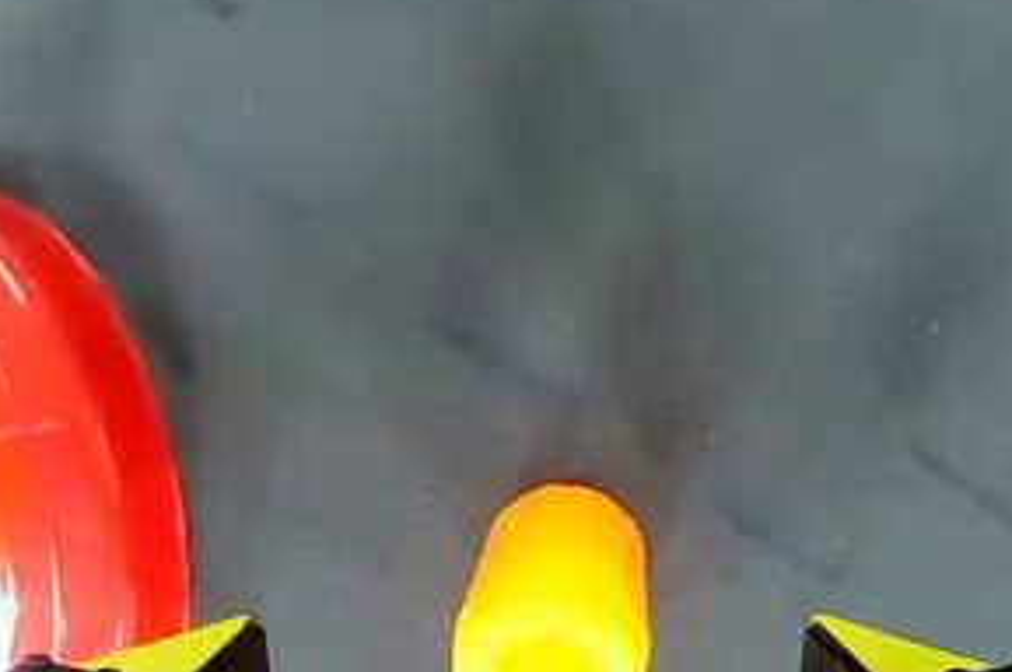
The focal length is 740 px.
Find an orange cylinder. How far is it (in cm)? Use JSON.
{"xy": [551, 621], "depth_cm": 9.7}
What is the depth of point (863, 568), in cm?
14.6
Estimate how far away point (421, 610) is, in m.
0.152
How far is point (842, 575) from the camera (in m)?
0.147
